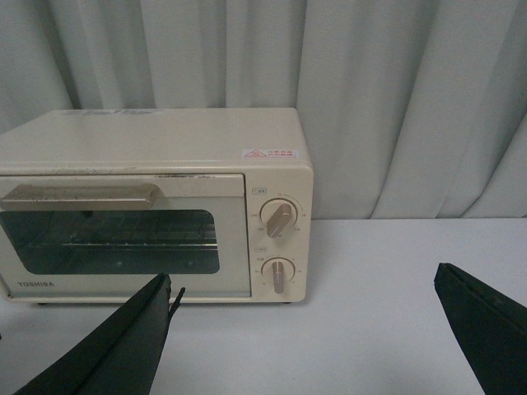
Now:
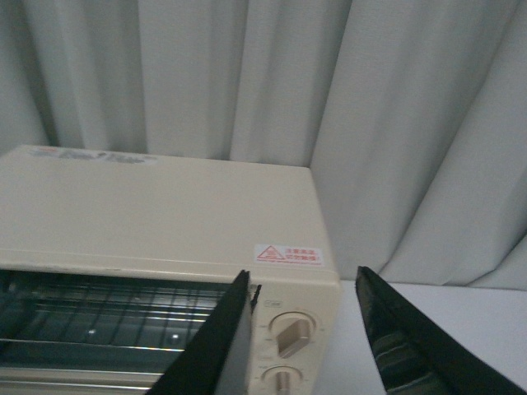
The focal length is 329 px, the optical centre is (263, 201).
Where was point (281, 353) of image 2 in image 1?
[270, 235]
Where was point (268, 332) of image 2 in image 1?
[259, 221]
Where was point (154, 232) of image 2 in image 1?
[161, 149]
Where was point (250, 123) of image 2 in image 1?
[239, 71]
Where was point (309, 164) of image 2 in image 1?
[294, 106]
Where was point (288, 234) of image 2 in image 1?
[271, 144]
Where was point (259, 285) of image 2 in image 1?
[245, 174]
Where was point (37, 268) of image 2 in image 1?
[73, 172]
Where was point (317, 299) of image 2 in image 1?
[294, 183]
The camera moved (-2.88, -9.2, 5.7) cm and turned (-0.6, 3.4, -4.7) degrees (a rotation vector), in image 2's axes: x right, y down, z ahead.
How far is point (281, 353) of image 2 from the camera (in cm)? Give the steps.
Match in image 1: (270, 235)
Lens distortion: small
Without the rotation = (270, 235) rotated by (0.6, -3.4, 4.7) degrees = (248, 231)
Shift in y = 231 − 353 = -122 px
Pixels from centre = 231 − 201 = 30 px
Depth = (focal length × move down − pixels from centre × move ahead) / shift = (329 × (-9.2) − 30 × 5.7) / (-122) = (-3026.8 − 171) / (-122) = -3197.8 / (-122) = 26.2 cm
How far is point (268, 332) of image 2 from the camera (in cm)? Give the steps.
Match in image 1: (259, 221)
Lens distortion: small
Without the rotation = (259, 221) rotated by (0.6, -3.4, 4.7) degrees = (238, 216)
Shift in y = 216 − 332 = -116 px
Pixels from centre = 216 − 201 = 15 px
Depth = (focal length × move down − pixels from centre × move ahead) / shift = (329 × (-9.2) − 15 × 5.7) / (-116) = (-3026.8 − 85.5) / (-116) = -3112.3 / (-116) = 26.8 cm
